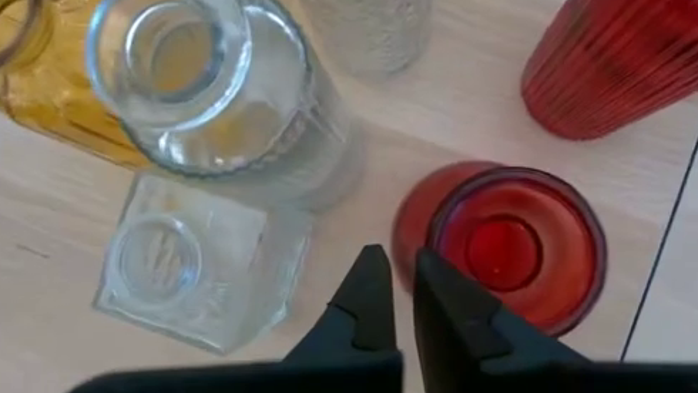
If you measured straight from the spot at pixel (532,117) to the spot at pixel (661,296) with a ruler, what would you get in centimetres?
About 12 centimetres
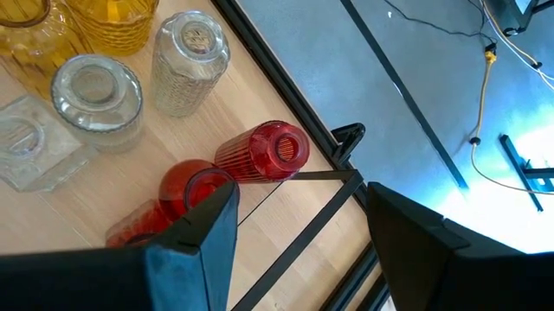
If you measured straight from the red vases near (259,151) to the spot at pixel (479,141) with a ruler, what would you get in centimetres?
About 241 centimetres
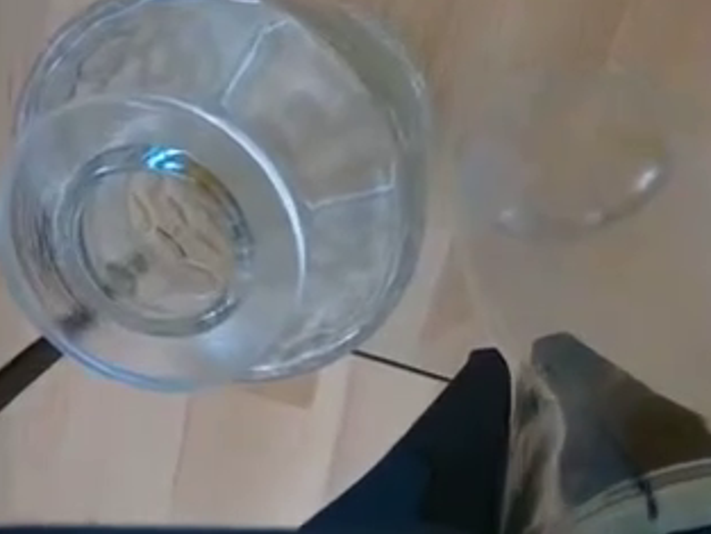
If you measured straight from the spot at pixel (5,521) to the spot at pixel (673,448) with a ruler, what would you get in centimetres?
About 33 centimetres
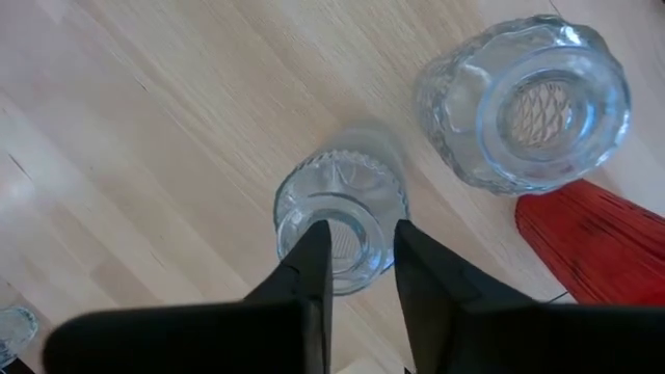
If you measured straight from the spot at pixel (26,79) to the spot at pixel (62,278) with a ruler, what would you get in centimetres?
About 22 centimetres
